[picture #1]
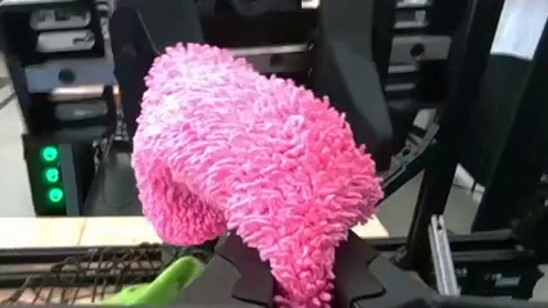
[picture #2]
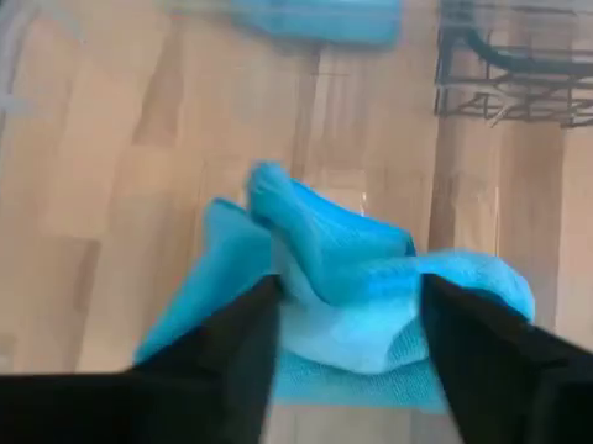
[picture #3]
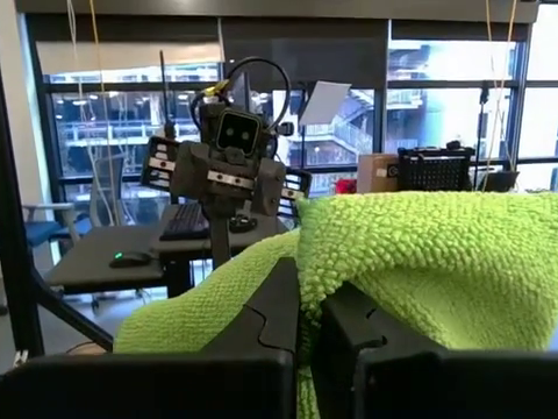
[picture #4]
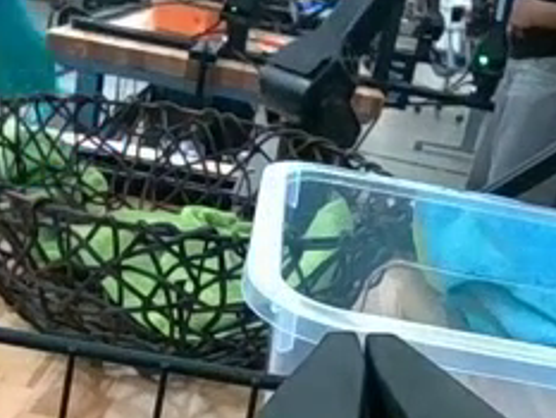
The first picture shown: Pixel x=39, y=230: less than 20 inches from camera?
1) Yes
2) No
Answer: 2
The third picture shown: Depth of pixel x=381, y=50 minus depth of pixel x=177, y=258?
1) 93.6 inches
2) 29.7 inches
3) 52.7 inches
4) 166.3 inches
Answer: 1
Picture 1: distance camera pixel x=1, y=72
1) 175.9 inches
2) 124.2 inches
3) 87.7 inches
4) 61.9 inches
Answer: 1
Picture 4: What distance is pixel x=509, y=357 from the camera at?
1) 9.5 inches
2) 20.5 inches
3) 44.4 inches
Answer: 1
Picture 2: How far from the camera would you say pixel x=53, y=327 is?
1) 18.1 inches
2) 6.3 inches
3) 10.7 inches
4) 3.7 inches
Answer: 3
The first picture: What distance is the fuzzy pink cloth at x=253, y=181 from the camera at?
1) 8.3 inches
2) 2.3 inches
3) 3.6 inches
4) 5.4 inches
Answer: 3
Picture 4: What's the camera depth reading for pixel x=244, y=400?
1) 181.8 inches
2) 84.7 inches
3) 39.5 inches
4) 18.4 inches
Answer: 4
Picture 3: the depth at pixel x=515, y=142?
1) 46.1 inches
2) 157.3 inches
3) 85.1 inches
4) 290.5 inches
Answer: 2
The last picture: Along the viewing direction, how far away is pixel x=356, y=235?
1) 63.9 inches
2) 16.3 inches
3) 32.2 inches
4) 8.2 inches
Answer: 2
